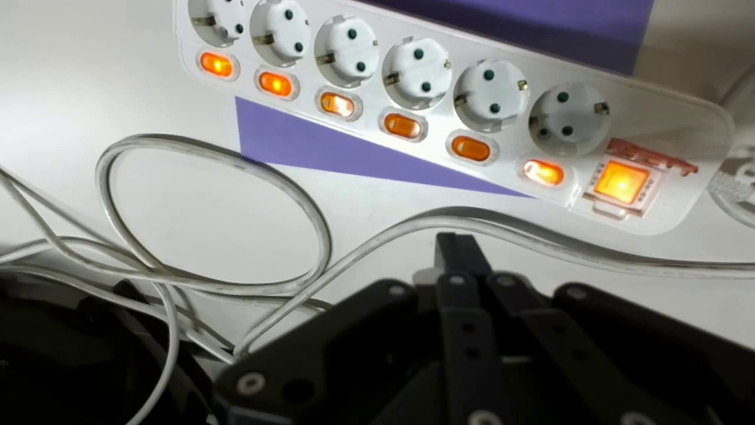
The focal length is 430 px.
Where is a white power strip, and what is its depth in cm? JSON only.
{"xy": [437, 126], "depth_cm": 24.9}
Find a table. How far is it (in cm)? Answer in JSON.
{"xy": [58, 101], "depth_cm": 37.0}
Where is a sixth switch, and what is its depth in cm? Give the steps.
Location: (542, 172)
Endpoints: (524, 166), (563, 179)
Apparent span = √((563 - 524)² + (179 - 166)²) = 41 px
True span ≈ 2.3 cm
Depth = focal length · true span / apparent span = 430 · 2.3 / 41 = 24.1 cm
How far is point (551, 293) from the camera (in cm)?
31.3
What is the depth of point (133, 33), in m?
0.32
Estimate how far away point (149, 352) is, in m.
0.46
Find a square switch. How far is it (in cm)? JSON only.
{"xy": [621, 181], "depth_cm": 23.1}
